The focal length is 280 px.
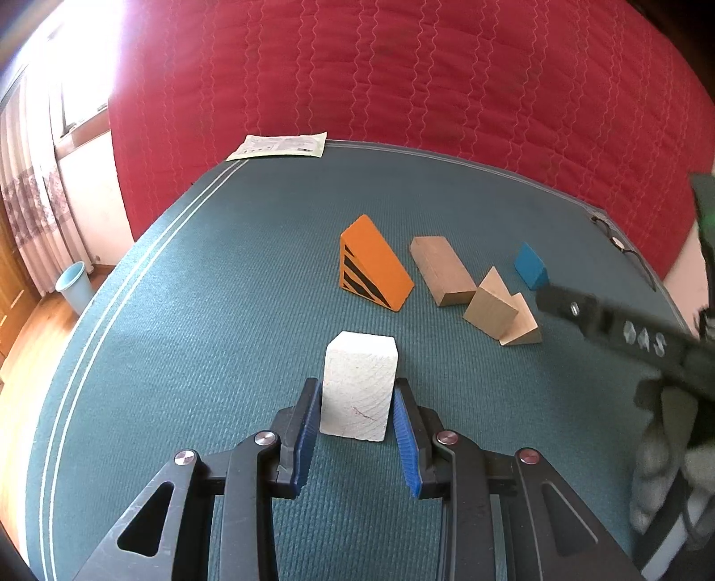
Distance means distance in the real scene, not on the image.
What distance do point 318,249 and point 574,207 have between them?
48.6 centimetres

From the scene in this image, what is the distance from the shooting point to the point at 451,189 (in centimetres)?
30.7

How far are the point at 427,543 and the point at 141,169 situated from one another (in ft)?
2.62

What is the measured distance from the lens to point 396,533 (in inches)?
3.47

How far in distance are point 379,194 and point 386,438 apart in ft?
0.79

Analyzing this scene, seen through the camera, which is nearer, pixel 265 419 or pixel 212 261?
pixel 265 419

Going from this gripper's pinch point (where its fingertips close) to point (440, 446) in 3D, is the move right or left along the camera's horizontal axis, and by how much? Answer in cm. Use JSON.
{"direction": "right", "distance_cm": 2.6}

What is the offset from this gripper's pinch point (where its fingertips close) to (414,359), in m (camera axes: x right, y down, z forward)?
(0.030, -0.010, 0.016)

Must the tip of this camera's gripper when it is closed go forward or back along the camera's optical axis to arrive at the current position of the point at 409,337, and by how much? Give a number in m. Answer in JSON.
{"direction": "forward", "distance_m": 0.026}

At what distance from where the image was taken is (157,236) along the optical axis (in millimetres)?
205

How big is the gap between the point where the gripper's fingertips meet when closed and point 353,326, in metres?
0.04

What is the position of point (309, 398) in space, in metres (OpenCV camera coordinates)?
(-0.019, 0.033, 0.103)

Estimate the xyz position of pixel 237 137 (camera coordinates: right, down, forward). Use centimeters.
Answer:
(-23.2, -33.8, 41.4)

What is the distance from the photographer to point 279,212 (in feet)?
0.77

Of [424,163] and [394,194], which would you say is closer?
[394,194]

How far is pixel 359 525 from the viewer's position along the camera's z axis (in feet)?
0.30

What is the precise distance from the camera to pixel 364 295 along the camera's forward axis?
0.17 metres

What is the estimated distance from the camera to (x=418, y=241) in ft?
0.64

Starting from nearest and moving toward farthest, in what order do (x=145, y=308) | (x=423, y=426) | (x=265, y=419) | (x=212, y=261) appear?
(x=423, y=426) < (x=265, y=419) < (x=145, y=308) < (x=212, y=261)

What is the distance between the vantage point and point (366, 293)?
0.17 m

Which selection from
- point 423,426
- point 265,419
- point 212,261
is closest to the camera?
point 423,426

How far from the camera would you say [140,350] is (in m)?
0.13

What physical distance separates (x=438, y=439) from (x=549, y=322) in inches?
6.20

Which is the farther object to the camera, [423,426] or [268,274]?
[268,274]

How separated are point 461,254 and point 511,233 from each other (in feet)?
0.30

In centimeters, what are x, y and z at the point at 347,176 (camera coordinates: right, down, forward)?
(-1.3, -16.2, 29.8)

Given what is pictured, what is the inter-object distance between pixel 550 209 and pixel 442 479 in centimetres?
43.1
